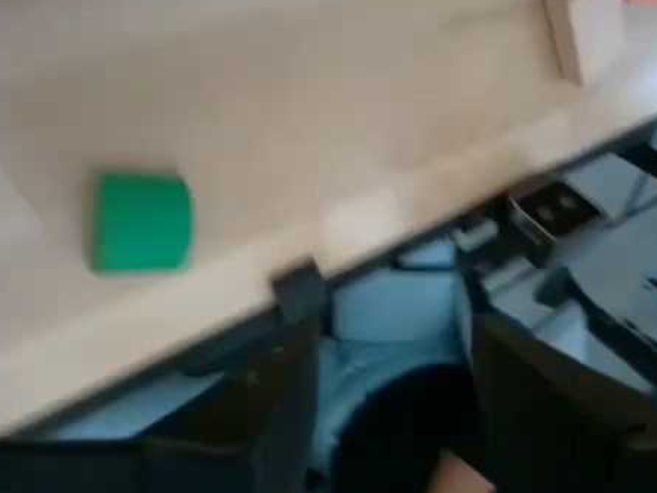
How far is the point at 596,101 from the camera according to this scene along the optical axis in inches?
11.31

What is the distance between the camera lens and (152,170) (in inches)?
6.79

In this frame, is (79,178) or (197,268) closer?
(79,178)

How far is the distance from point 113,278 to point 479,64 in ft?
0.603

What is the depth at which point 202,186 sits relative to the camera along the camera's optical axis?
18.7 centimetres

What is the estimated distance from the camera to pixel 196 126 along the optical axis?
17.1cm

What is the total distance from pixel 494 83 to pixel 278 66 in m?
0.117

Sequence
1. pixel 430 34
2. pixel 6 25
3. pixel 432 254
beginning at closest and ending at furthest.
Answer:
pixel 6 25 → pixel 430 34 → pixel 432 254

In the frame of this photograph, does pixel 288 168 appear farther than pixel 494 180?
No

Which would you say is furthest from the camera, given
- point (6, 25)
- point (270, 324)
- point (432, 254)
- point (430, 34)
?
point (432, 254)

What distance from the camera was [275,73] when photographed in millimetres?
173

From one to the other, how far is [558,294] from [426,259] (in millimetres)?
2546

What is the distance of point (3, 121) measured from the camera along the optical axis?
14.1 cm

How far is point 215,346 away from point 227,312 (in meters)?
0.024

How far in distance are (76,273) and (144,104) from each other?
0.232 feet

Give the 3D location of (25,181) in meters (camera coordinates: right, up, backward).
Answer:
(-0.095, 0.020, -0.154)

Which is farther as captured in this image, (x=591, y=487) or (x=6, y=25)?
(x=6, y=25)

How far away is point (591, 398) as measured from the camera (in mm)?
64

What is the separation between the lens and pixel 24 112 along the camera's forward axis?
0.466 ft

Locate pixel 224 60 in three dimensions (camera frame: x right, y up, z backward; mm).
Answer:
(-34, 62, -161)

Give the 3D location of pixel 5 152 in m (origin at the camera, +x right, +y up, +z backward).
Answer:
(-0.096, 0.028, -0.146)

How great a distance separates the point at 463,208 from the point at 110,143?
0.196 metres

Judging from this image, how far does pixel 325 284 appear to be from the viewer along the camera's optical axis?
0.253 m
